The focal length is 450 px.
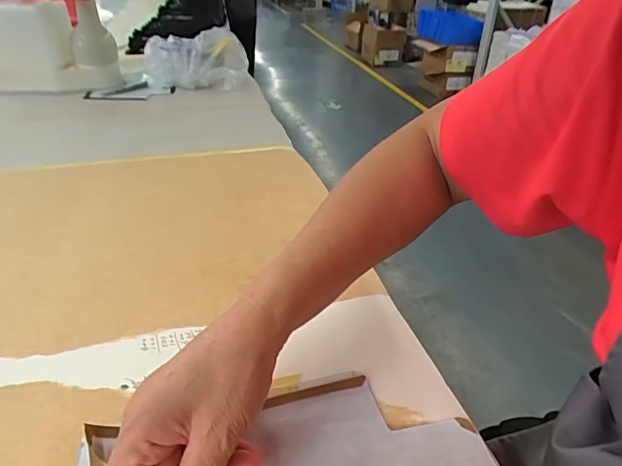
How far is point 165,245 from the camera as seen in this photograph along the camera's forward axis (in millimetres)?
464

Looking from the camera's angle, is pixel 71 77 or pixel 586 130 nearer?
pixel 586 130

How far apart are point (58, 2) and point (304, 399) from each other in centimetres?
82.0

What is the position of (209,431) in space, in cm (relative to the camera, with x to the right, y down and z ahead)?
(-5.3, 10.4, 23.4)

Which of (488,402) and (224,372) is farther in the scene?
(488,402)

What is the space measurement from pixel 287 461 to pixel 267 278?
11.3cm

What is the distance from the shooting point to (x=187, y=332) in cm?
36.5

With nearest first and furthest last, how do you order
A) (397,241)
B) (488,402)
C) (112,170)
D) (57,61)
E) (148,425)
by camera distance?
(148,425) → (397,241) → (112,170) → (57,61) → (488,402)

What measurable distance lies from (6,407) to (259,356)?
193 millimetres

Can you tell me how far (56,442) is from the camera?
0.286 metres

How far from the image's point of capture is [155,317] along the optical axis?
0.382 meters

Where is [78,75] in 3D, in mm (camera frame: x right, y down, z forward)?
(-443, -299, 855)

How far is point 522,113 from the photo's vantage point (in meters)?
0.285

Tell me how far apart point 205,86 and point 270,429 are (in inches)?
29.65

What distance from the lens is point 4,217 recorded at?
50.7 cm

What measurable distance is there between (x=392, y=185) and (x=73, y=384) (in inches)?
10.74

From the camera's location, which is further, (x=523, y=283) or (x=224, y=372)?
(x=523, y=283)

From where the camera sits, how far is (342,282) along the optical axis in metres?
0.319

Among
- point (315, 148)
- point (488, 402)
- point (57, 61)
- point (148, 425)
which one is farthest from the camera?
point (315, 148)

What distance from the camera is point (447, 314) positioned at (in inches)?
55.41

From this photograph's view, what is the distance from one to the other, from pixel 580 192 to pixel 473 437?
0.552 ft

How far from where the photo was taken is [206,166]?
2.088 feet

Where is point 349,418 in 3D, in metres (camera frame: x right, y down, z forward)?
(0.025, 0.124, 0.300)
